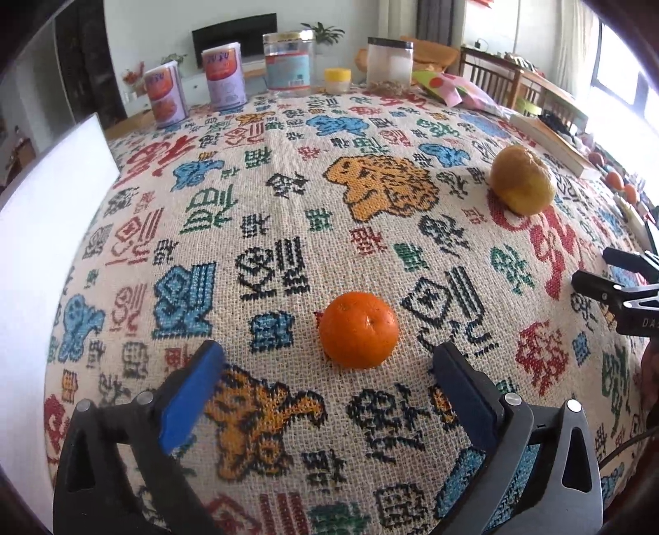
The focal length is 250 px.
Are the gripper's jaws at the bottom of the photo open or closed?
The gripper's jaws are open, with a wide gap between them.

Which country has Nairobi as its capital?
Nairobi is the capital of Kenya.

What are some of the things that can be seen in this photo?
There is a patterned tablecloth, some fruit, several lidded containers, a television, a wooden chair and black gripper jaws.

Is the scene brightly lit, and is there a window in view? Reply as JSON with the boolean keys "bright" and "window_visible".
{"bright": true, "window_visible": true}

Let me know the depth of the wrinkled yellow apple @ column 522, row 179.
146 mm

